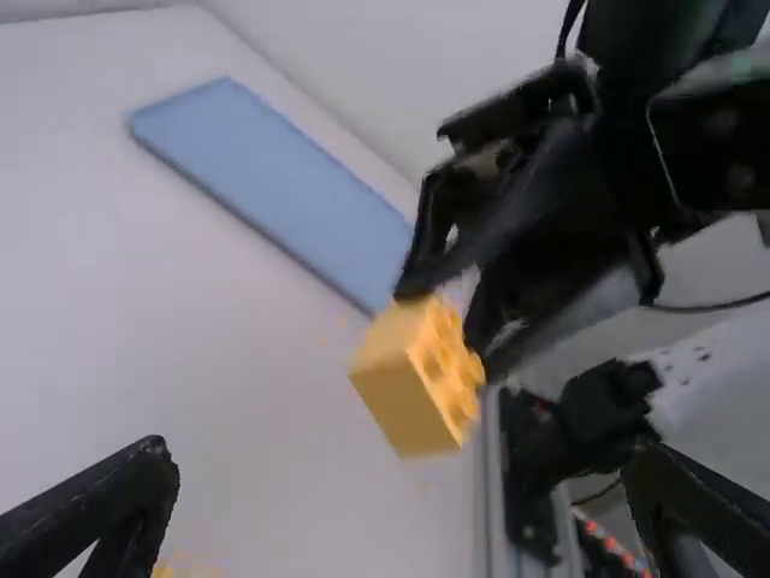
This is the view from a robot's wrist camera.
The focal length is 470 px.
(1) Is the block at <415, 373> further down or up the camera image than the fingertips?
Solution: up
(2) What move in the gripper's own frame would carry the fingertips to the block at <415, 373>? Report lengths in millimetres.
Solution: 4 millimeters to the right / 7 millimeters up / 21 millimeters forward
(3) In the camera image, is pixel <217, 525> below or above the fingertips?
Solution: below
